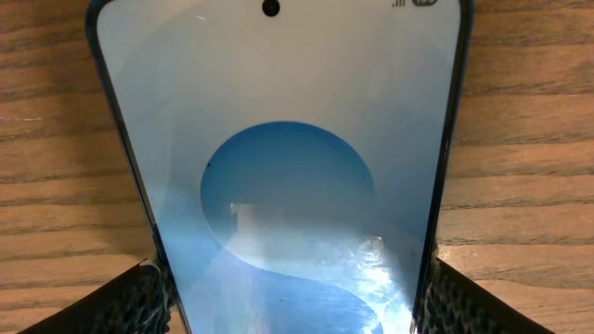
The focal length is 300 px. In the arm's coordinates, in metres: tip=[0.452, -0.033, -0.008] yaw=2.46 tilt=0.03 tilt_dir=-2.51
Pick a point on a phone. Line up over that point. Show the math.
Phone: pixel (283, 97)
Spot straight below the gripper: (296, 274)
Offset right in the picture ≈ -0.003 m
Offset up in the picture ≈ 0.057 m
Picture right, in the arm's axes = (cos(yaw), sin(yaw)) = (cos(2.46), sin(2.46)) = (-0.777, 0.630)
Picture up, in the arm's axes = (-sin(yaw), cos(yaw)) = (-0.630, -0.777)
Move = offset right * picture right + offset up * picture up = -0.003 * (-0.777, 0.630) + 0.057 * (-0.630, -0.777) = (-0.034, -0.046) m
New position = tip + move = (0.452, -0.033) + (-0.034, -0.046) = (0.418, -0.079) m
Length of the move = sqrt((-0.034)^2 + (-0.046)^2) = 0.057 m
Lined up before moving (within 0.02 m)? 0.057 >= 0.02, so no
